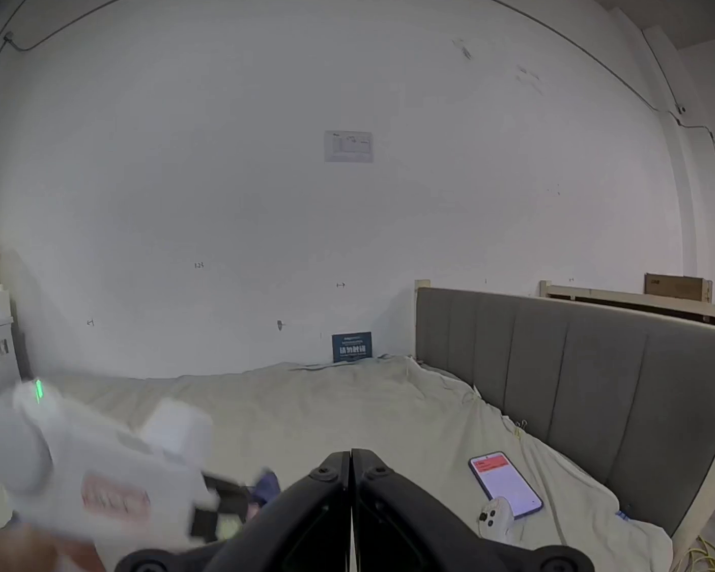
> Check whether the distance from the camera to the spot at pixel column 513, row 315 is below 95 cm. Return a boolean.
true
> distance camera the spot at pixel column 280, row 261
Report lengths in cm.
119.2 cm
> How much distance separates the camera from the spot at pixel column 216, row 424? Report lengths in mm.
629 mm
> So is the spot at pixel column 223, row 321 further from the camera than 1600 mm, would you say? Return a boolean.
false
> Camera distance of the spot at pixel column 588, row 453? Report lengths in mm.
325 mm
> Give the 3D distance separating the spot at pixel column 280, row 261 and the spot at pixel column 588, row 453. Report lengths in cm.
118.4 cm
